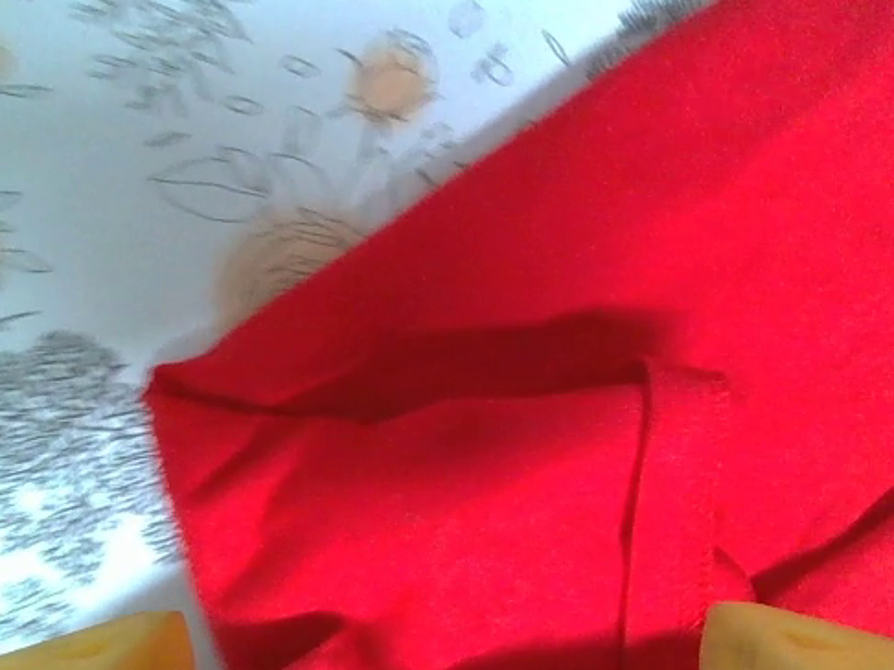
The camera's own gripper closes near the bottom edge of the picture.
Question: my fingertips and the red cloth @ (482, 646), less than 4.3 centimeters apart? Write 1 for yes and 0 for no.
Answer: 0

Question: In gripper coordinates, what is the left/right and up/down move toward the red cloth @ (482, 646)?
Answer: right 0.9 centimeters / down 4.8 centimeters

